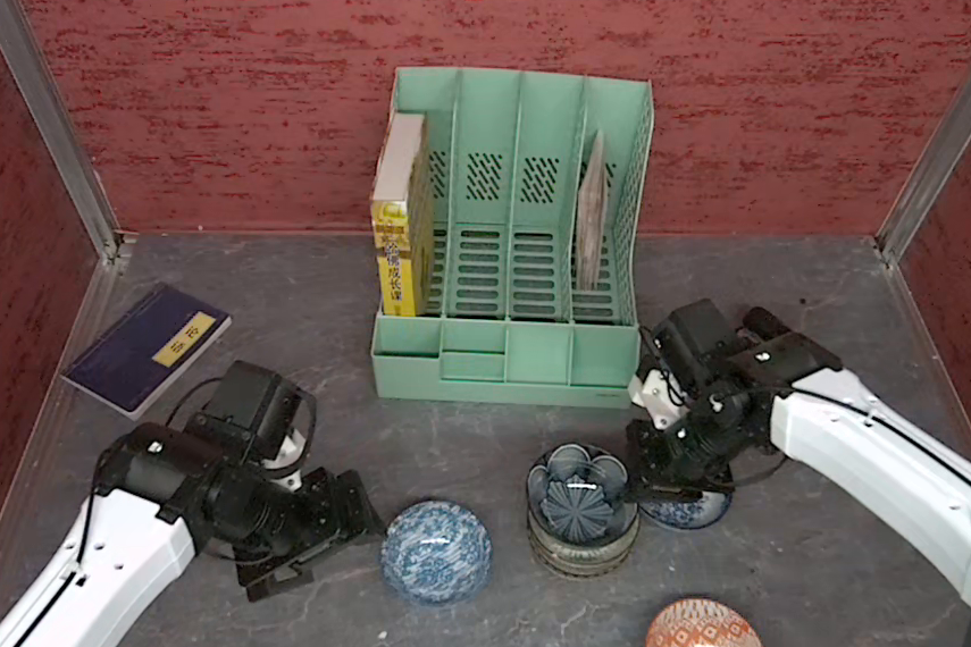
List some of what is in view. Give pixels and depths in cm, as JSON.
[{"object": "pink thin book", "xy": [592, 191], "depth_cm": 102.7}, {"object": "yellow book", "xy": [401, 193], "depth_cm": 90.8}, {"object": "green desk file organizer", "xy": [536, 179], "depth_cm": 118.2}, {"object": "navy blue notebook", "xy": [140, 351], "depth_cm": 109.2}]
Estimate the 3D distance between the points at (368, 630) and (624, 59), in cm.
74.5
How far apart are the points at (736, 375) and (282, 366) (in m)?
0.646
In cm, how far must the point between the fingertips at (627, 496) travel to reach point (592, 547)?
6.6
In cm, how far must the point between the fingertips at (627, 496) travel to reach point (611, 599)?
13.4
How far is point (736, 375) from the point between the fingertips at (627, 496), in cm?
26.4
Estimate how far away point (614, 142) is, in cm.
110.6
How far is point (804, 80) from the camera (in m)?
1.062
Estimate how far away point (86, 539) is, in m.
0.492
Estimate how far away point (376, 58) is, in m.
1.042
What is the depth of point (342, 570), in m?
0.914
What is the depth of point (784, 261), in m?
1.218
